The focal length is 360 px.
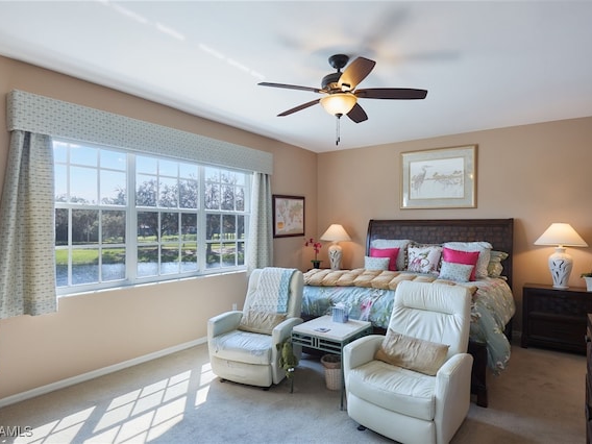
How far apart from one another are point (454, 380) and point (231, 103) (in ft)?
10.8

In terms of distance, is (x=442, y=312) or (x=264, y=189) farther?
(x=264, y=189)

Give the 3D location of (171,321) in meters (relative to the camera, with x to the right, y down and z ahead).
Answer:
(-1.41, 1.13, 4.07)

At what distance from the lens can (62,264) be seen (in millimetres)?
3290

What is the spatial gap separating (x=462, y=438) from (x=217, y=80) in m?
3.44

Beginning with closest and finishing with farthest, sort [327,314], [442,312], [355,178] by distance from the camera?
[442,312], [327,314], [355,178]

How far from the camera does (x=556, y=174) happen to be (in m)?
4.48

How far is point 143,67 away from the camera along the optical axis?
303cm

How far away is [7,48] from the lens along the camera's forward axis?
107 inches

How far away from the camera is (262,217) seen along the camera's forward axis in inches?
200

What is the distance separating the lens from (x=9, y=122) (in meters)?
2.85

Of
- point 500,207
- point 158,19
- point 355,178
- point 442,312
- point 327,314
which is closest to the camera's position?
point 158,19

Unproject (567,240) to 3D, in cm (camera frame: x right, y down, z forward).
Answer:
(304, 20, 405)

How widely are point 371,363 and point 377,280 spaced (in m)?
1.11

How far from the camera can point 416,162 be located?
5.46 meters

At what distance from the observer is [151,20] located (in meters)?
2.34

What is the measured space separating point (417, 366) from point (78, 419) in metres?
2.51

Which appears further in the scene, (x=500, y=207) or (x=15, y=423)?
(x=500, y=207)

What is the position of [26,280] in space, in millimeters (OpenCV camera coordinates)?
(-2202, 481, 2920)

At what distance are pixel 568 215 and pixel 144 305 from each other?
5071 mm

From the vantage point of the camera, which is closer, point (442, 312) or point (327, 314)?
point (442, 312)

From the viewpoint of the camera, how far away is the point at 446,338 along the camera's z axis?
262 centimetres

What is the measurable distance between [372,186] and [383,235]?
0.85m
